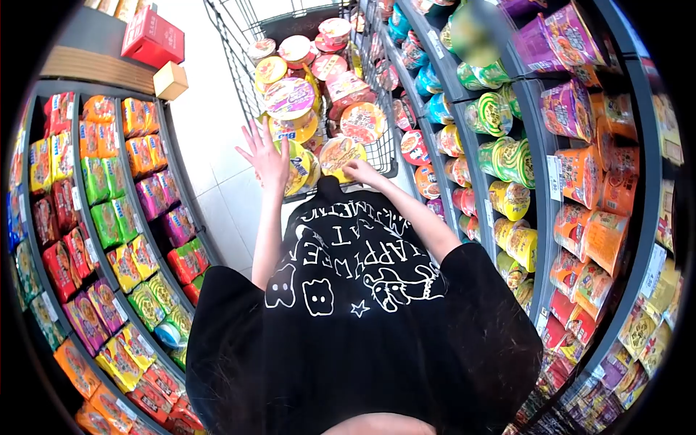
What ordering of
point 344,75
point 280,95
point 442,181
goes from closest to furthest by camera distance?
1. point 280,95
2. point 344,75
3. point 442,181

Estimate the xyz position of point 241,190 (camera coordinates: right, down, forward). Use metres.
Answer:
(-0.674, -0.178, 1.267)

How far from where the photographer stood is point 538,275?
0.423m

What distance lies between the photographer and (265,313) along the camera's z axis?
0.204m

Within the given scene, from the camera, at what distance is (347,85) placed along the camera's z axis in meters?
0.553

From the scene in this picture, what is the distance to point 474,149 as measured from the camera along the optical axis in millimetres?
598

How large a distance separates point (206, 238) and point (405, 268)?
1458mm

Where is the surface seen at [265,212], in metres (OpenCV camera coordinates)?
(-0.163, -0.013, 0.411)

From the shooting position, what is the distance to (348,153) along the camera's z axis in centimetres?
62.1

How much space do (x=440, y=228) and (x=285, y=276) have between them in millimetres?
281

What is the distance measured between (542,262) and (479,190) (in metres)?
0.324

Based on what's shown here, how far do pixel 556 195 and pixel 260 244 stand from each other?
635mm

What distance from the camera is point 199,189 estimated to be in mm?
1246

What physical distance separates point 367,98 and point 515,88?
1.391ft

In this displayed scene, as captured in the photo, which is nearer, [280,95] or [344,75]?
[280,95]

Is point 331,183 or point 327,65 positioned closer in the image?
point 331,183

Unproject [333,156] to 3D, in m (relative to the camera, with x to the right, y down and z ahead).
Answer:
(-0.046, -0.179, 0.621)

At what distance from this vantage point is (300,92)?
502 mm

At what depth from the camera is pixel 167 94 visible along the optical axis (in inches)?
38.26

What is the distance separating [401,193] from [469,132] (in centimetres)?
35.6

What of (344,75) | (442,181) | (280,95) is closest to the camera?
(280,95)

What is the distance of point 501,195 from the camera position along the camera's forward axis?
1.852 feet
